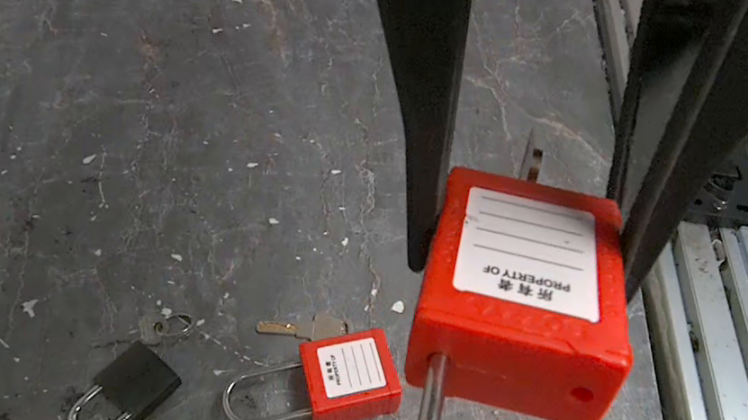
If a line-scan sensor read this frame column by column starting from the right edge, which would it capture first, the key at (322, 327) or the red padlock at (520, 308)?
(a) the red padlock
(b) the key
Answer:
a
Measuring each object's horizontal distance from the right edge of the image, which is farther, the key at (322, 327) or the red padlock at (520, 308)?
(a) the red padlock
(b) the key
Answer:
b
